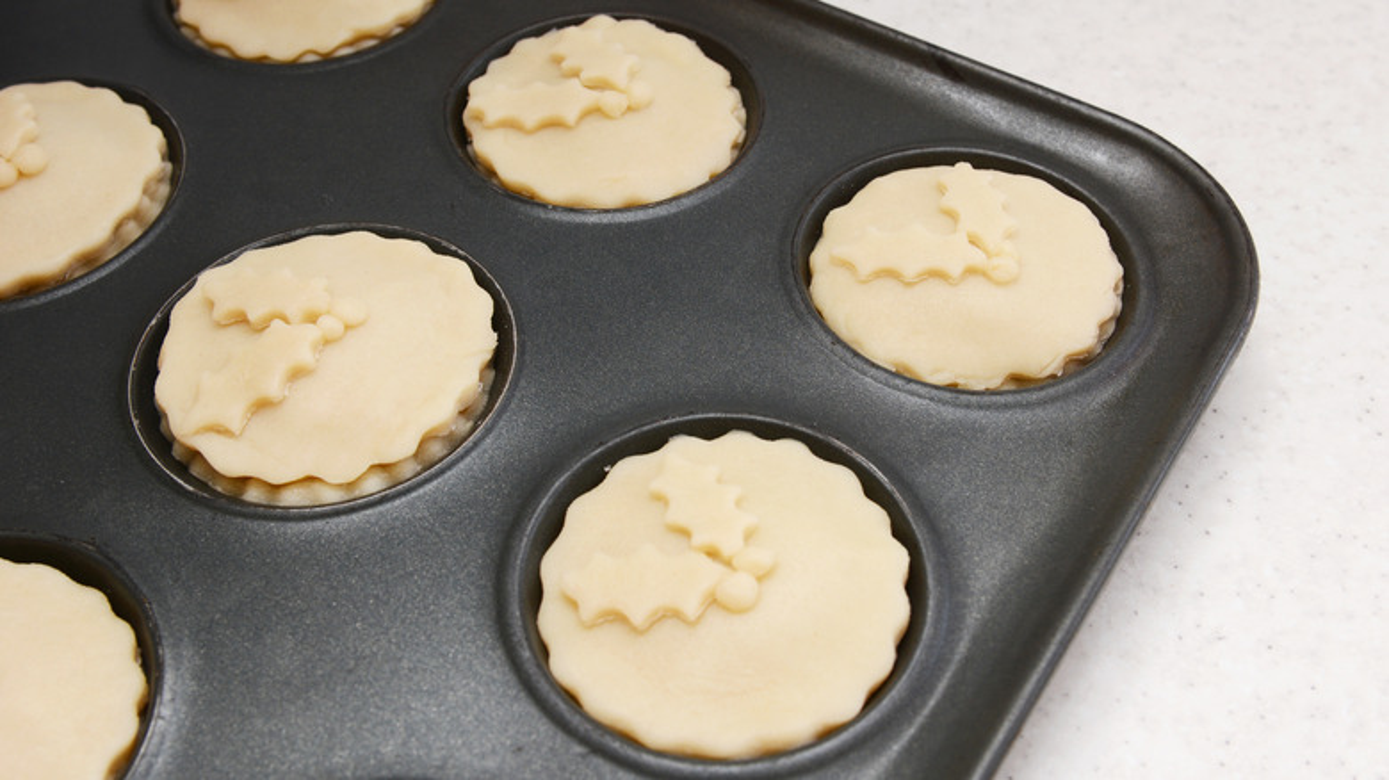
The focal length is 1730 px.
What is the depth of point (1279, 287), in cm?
37.1
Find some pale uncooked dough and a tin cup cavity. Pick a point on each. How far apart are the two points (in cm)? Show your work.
Pale uncooked dough: pixel (723, 595), depth ≈ 29.4 cm
Tin cup cavity: pixel (659, 763), depth ≈ 28.1 cm
Offset across the image ≈ 2.8 cm
Depth offset = 29.4 - 28.1 = 1.3 cm
Distance = sqrt(offset across the image^2 + depth offset^2) = sqrt(2.8^2 + 1.3^2) = 3.1 cm
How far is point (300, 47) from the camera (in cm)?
39.6
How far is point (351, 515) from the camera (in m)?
0.312
